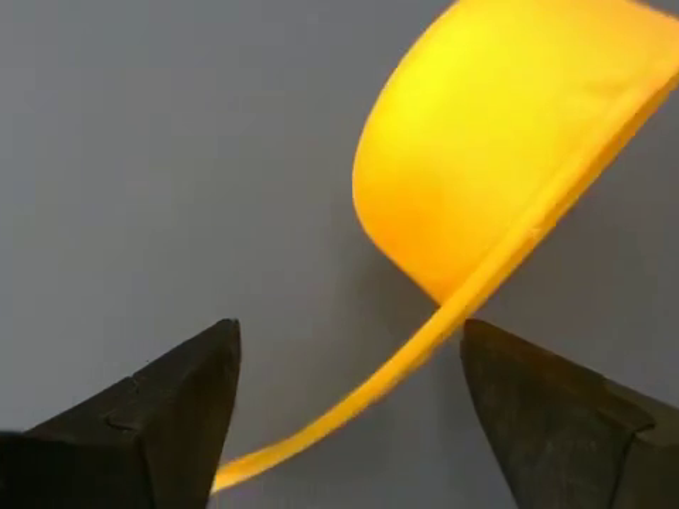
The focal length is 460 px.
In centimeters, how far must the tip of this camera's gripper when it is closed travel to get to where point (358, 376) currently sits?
1.6

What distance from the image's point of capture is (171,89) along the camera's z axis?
0.15 metres

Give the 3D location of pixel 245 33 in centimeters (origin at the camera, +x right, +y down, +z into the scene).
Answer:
(-3.3, -7.7, 15.7)

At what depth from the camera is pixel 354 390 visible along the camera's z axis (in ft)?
0.39

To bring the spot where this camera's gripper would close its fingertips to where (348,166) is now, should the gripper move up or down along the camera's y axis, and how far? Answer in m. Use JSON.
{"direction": "up", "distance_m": 0.047}

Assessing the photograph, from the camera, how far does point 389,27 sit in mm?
155

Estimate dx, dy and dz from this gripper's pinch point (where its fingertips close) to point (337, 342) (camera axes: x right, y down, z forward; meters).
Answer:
(-0.004, 0.004, 0.014)

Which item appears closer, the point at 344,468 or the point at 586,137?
the point at 586,137

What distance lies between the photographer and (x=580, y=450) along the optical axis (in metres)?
0.07

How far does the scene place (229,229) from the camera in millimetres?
136

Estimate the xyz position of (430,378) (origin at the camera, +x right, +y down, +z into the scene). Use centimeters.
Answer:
(2.3, 3.2, 11.9)

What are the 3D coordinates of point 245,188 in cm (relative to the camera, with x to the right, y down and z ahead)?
(-2.9, -2.0, 14.0)

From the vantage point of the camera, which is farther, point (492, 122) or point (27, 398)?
point (27, 398)

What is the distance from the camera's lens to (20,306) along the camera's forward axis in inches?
5.16

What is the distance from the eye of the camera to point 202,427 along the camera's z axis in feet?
0.26

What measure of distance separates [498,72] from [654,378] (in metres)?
0.09

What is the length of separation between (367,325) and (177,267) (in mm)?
58

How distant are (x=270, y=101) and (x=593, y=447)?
127mm

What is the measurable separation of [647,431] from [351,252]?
0.273 ft

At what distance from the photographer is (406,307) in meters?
0.13

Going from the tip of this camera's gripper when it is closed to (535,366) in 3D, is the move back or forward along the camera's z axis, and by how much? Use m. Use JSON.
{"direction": "back", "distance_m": 0.028}

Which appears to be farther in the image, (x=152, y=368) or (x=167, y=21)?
(x=167, y=21)

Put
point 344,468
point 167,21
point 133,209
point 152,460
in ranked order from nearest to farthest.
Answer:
point 152,460, point 344,468, point 133,209, point 167,21

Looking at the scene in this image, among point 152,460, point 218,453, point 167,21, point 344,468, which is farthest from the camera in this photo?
point 167,21

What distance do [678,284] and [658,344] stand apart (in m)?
0.02

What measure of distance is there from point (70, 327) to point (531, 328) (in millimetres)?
129

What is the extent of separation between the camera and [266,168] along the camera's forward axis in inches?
5.58
